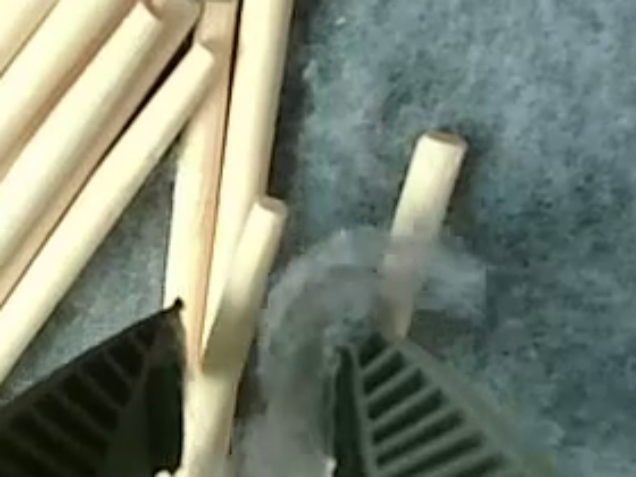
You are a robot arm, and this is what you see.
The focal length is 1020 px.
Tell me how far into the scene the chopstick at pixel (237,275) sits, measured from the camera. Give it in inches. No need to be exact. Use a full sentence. From the lens, the chopstick at pixel (237,275) is about 5 in away.
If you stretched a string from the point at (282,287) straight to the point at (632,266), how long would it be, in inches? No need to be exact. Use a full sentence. The straight-line distance between the point at (282,287) and the point at (632,266) is 2 in.
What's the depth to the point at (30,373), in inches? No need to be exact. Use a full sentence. Measured from the camera, the point at (30,373) is 6 in away.
